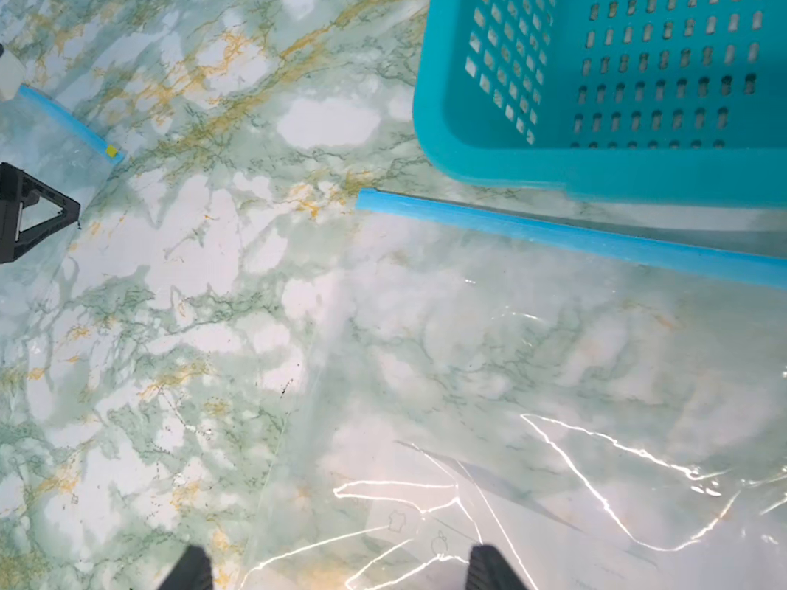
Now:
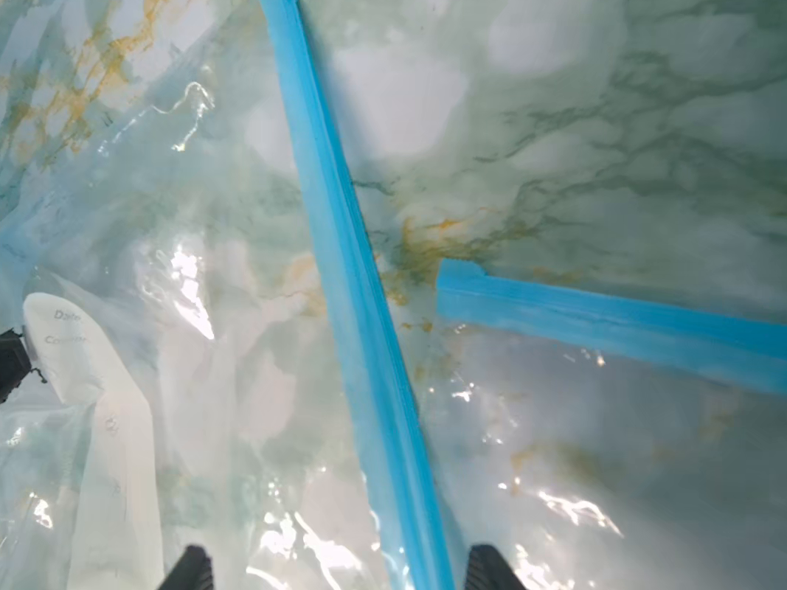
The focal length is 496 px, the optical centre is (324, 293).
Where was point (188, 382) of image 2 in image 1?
[225, 248]
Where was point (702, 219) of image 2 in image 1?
[450, 177]
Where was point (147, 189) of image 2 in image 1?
[212, 148]
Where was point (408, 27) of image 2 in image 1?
[363, 95]
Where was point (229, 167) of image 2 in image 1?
[266, 142]
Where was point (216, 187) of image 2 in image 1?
[257, 151]
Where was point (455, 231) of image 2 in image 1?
[370, 177]
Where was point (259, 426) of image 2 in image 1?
[266, 265]
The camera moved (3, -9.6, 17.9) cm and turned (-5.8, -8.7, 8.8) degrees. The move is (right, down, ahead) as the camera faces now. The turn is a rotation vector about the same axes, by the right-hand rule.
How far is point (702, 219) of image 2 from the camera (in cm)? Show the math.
Same point in image 1: (450, 177)
Lens distortion: small
With the camera's turn undone = (450, 177) rotated by (5.8, 8.7, -8.8) degrees = (514, 89)
Parallax in x = 514 − 702 = -188 px
Pixels from centre = 514 − 324 = 190 px
Depth = (focal length × move right − pixels from centre × move ahead) ÷ parallax = (496 × 3 − 190 × 17.9) ÷ (-188) = (1488 − 3401) ÷ (-188) = -1913 ÷ (-188) = 10.2 cm
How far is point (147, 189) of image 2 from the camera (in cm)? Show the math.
Same point in image 1: (212, 148)
Lens distortion: small, but non-square pixels can throw off triangulation
Depth by eye ≈ 22.3 cm
